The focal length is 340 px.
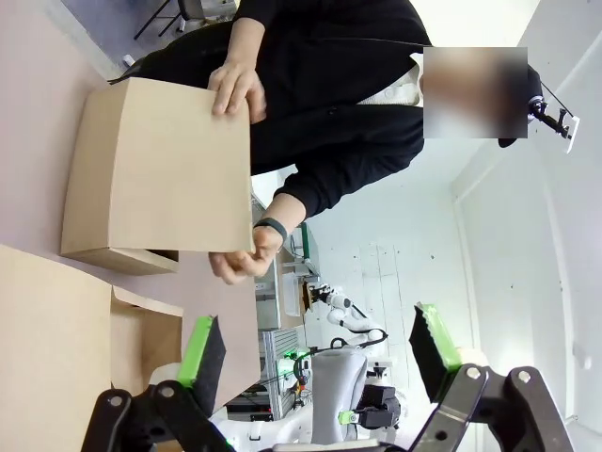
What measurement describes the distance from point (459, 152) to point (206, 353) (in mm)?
3557

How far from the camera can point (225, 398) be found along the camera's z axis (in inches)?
31.65

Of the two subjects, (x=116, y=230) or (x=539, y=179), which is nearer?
(x=116, y=230)

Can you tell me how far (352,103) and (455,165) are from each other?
10.290 feet

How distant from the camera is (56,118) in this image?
1.156 feet

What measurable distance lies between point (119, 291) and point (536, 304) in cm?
283.3

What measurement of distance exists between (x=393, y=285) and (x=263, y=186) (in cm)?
223.8

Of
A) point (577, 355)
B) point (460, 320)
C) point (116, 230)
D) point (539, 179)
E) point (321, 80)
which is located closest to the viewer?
point (116, 230)

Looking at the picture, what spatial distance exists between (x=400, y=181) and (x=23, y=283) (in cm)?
371.3

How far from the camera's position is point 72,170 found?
0.369m

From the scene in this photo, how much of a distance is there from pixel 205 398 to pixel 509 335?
321.8 cm

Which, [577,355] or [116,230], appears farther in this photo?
[577,355]

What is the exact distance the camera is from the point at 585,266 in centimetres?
167.2

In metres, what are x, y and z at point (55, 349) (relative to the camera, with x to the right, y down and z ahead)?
(-0.215, 0.104, 0.232)

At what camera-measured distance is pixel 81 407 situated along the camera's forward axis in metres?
0.245

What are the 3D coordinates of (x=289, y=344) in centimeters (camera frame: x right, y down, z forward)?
(-8.4, 83.1, 242.1)

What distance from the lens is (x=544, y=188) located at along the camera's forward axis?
6.918 ft

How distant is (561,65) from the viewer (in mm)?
1668

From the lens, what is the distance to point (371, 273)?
3.452m

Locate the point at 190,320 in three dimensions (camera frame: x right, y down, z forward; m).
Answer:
(-0.238, 0.193, 0.696)

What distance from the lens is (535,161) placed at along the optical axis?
85.97 inches

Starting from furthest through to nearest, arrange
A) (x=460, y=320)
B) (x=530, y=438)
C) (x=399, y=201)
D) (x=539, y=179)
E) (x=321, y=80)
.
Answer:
(x=399, y=201) → (x=460, y=320) → (x=539, y=179) → (x=321, y=80) → (x=530, y=438)
